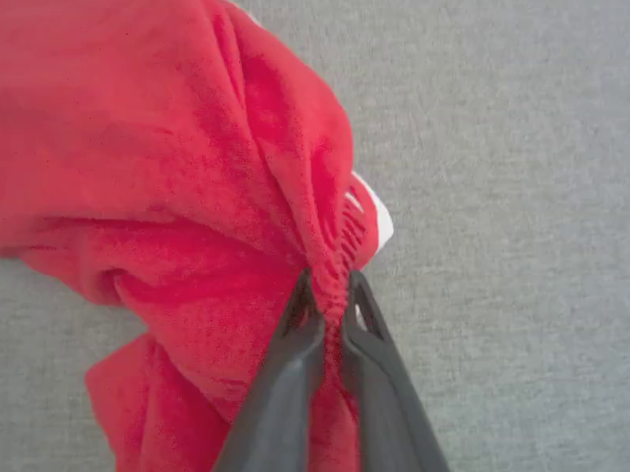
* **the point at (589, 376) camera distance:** 13 centimetres.
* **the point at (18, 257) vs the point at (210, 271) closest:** The point at (210, 271).
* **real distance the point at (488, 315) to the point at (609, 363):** 4 centimetres.
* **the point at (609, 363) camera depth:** 13 centimetres.
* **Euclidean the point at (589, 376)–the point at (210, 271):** 13 centimetres.
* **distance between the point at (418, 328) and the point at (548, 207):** 7 centimetres.
